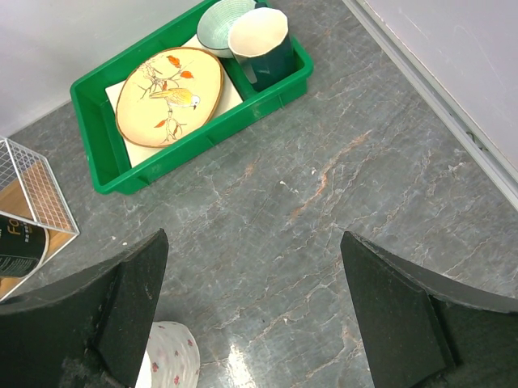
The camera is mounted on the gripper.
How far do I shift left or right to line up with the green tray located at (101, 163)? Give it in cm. 24.9 cm left
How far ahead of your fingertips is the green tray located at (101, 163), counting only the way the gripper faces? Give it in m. 0.290 m
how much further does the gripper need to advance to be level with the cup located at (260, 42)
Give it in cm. 33.9 cm
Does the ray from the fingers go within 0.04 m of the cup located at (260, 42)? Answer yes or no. No
